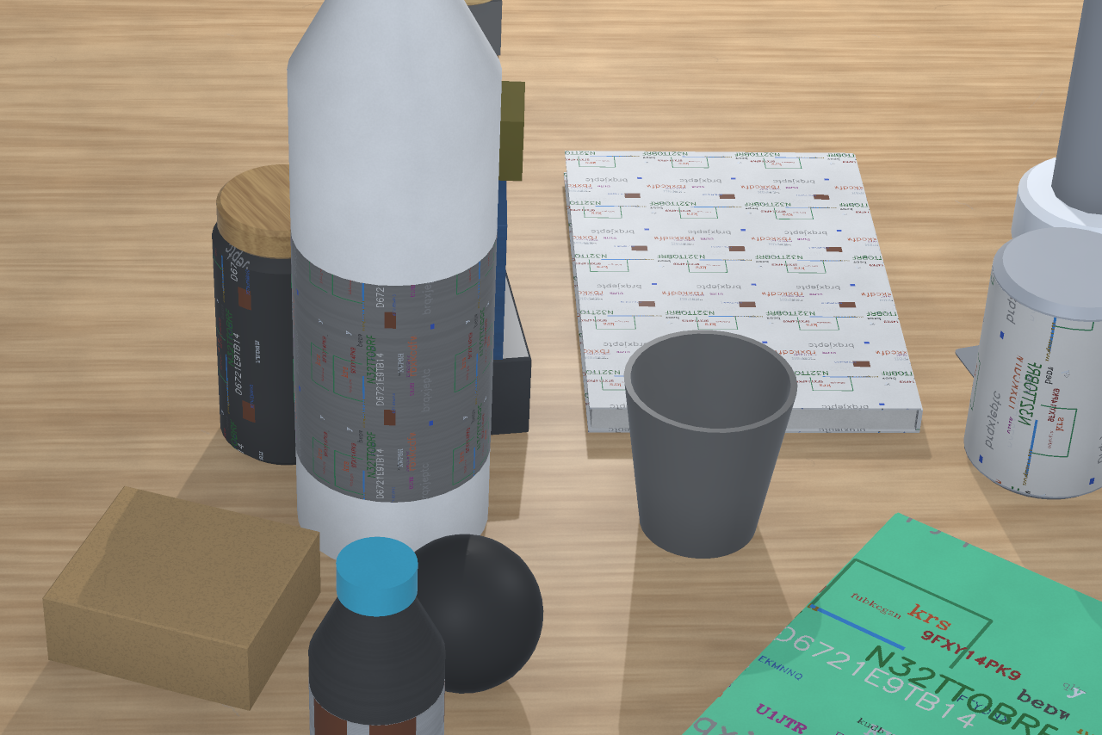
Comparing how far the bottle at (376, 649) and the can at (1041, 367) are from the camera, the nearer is the bottle.
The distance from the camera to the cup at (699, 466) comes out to 1158 mm.
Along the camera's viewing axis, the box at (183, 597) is 1110 mm out.
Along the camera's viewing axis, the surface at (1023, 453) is 1228 mm out.
